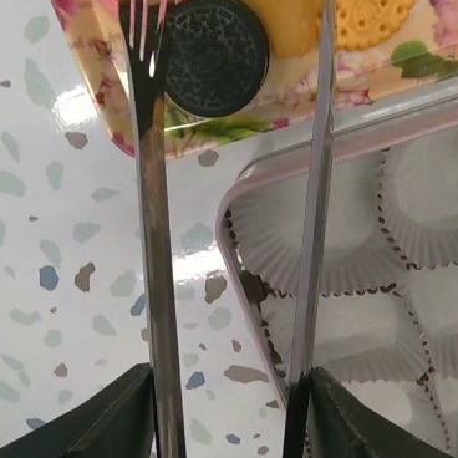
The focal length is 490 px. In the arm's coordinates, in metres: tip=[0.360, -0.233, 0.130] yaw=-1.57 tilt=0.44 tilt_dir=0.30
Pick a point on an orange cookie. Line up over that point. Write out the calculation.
Orange cookie: pixel (369, 15)
Where the gripper would land: (261, 272)
Offset right in the image ~ 0.039 m
Offset up in the image ~ 0.106 m
Image right, in the arm's axes = (cos(yaw), sin(yaw)) = (cos(-1.57), sin(-1.57)) = (0.001, -1.000)
Image up, in the arm's axes = (-sin(yaw), cos(yaw)) = (1.000, 0.001)
Move = offset right * image right + offset up * image up = 0.039 * (0.001, -1.000) + 0.106 * (1.000, 0.001) = (0.106, -0.039) m
Goal = tip + move = (0.360, -0.233) + (0.106, -0.039) = (0.466, -0.272) m
Distance to move = sqrt(0.106**2 + (-0.039)**2) = 0.113 m
Lined up before moving (within 0.02 m)? 0.113 >= 0.02, so no
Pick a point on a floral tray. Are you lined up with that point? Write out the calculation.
Floral tray: pixel (454, 34)
Where the gripper would land: (261, 272)
Offset right in the image ~ 0.075 m
Offset up in the image ~ 0.101 m
Image right, in the arm's axes = (cos(yaw), sin(yaw)) = (cos(-1.57), sin(-1.57)) = (0.001, -1.000)
Image up, in the arm's axes = (-sin(yaw), cos(yaw)) = (1.000, 0.001)
Move = offset right * image right + offset up * image up = 0.075 * (0.001, -1.000) + 0.101 * (1.000, 0.001) = (0.101, -0.075) m
Goal = tip + move = (0.360, -0.233) + (0.101, -0.075) = (0.461, -0.308) m
Distance to move = sqrt(0.101**2 + (-0.075)**2) = 0.126 m
Lined up (within 0.02 m)? 0.126 >= 0.02, so no
